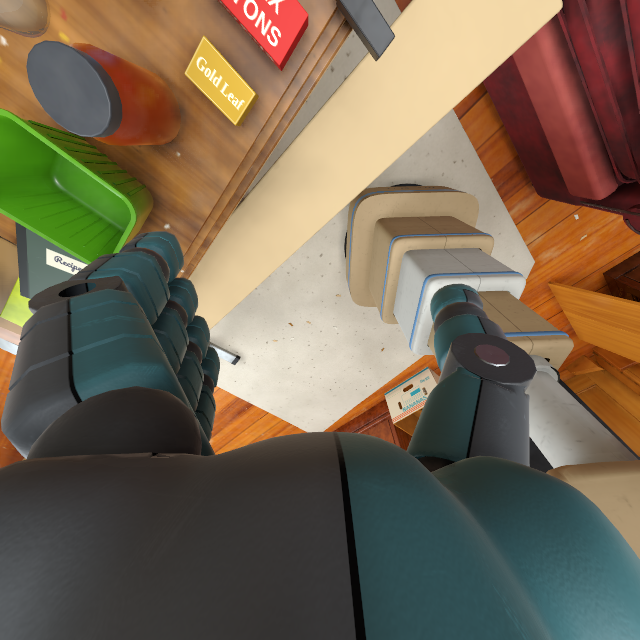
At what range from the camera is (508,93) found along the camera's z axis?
847mm

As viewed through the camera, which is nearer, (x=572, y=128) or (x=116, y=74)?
(x=116, y=74)

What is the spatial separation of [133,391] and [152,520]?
0.092ft

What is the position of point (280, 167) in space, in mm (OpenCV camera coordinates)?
(-87, -335, 568)

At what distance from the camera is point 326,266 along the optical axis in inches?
53.04

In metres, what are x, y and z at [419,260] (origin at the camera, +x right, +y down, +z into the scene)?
(0.290, -0.174, 0.755)

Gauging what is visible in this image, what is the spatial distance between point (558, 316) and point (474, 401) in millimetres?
2073

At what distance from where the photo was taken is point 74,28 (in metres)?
0.336

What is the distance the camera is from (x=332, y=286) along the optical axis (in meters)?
1.415

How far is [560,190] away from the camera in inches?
38.55

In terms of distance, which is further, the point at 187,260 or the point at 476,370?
the point at 187,260

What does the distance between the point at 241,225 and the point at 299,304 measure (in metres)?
0.842

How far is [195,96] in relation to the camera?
1.242 feet

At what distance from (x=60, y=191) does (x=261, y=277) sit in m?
0.415

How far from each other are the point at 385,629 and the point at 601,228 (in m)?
1.955

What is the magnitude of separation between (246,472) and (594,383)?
266.7 centimetres

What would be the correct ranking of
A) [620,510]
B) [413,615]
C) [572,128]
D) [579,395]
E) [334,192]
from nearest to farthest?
[413,615]
[620,510]
[334,192]
[572,128]
[579,395]

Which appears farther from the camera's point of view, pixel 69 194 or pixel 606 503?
pixel 69 194

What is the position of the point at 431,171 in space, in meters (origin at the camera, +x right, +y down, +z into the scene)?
(0.481, -0.641, 1.117)

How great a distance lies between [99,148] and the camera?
0.409 m

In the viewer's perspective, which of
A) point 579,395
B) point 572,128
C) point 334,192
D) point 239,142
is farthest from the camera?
point 579,395

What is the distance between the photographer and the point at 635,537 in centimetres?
24.3

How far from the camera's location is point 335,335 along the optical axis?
1610mm
